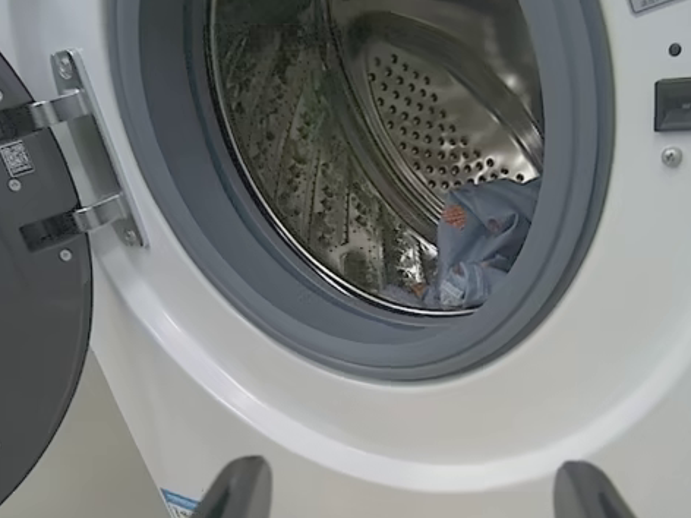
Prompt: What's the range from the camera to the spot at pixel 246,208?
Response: Maybe 0.560 meters.

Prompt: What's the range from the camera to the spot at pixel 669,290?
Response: Maybe 0.337 meters.

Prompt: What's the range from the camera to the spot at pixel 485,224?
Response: Maybe 0.559 meters.

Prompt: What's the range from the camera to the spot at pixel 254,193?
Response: Maybe 0.571 meters.

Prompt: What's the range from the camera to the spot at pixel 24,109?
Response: Maybe 0.496 meters.

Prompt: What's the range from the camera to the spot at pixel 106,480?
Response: Maybe 0.948 meters.

